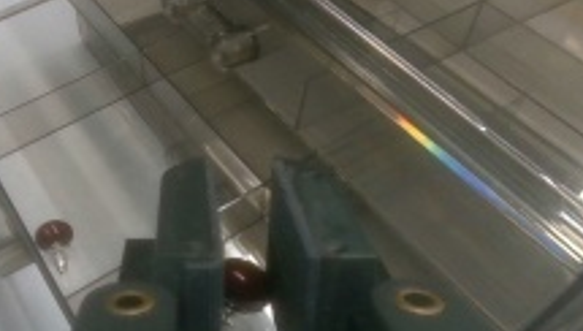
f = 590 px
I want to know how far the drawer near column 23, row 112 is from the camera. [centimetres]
roughly 18.6 cm

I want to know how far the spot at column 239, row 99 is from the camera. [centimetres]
roughly 18.2 cm

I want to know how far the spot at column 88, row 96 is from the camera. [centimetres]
roughly 20.2 cm

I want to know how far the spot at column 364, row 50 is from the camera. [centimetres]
roughly 13.7 cm

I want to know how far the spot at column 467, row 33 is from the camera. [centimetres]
roughly 18.8 cm

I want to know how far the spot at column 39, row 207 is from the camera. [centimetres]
roughly 21.6 cm

